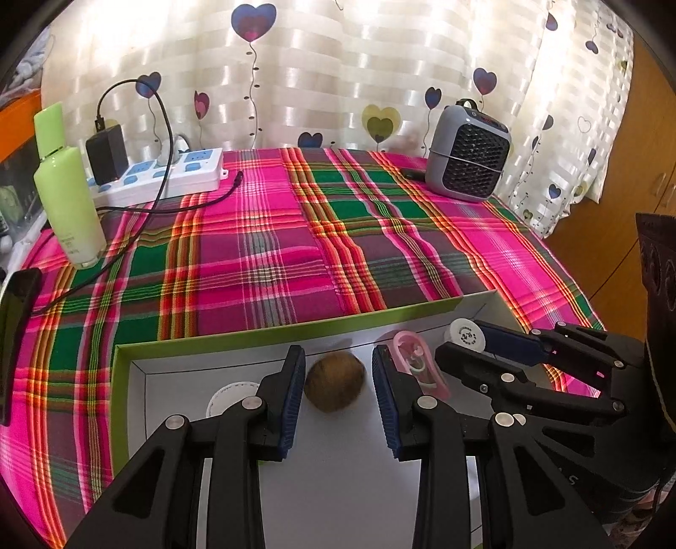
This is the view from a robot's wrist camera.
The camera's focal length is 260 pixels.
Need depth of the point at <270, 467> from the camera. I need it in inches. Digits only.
4.1
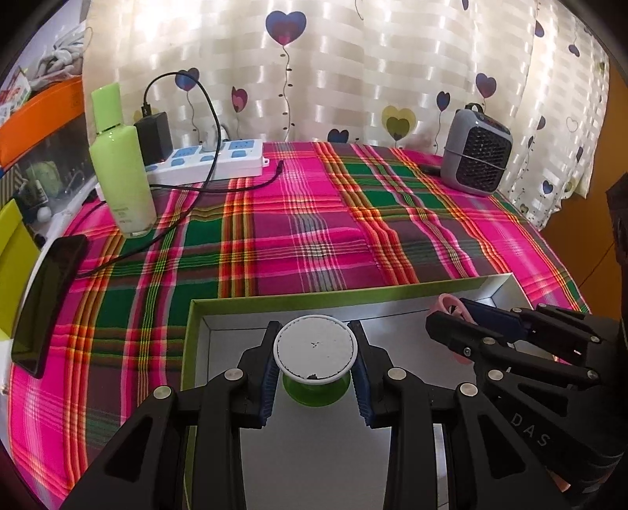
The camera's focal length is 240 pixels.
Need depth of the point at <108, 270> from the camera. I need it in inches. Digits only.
6.4
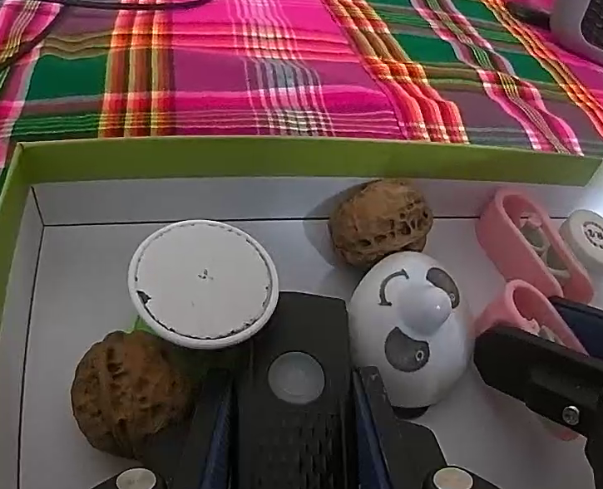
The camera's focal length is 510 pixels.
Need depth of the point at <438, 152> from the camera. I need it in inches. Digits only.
6.2
